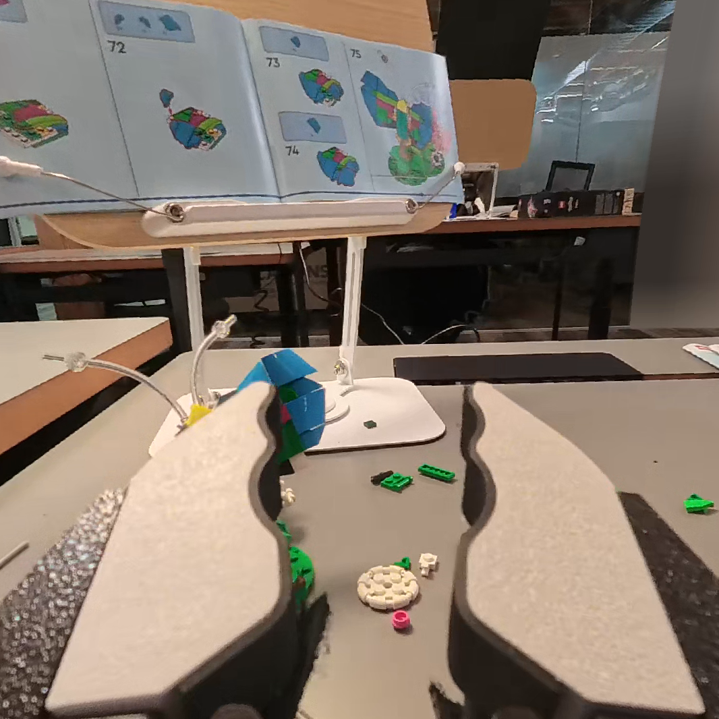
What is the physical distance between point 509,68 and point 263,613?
1.804 meters

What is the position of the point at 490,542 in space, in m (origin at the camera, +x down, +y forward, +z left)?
(0.029, 0.079, -0.020)

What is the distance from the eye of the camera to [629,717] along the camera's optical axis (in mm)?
56

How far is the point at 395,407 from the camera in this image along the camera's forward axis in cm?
47.2

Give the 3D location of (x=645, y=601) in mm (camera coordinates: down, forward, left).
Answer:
(33, 69, -39)

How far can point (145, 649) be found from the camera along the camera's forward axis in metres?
0.063

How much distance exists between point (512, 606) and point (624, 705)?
0.017 m

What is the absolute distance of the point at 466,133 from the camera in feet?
5.499

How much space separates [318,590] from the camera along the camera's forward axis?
0.242m

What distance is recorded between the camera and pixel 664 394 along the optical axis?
492 millimetres

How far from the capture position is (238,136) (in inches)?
15.56

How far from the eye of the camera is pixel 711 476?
33.4 centimetres

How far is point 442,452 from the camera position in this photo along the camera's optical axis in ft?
1.273

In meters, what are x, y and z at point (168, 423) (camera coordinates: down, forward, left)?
(0.059, 0.454, 0.157)
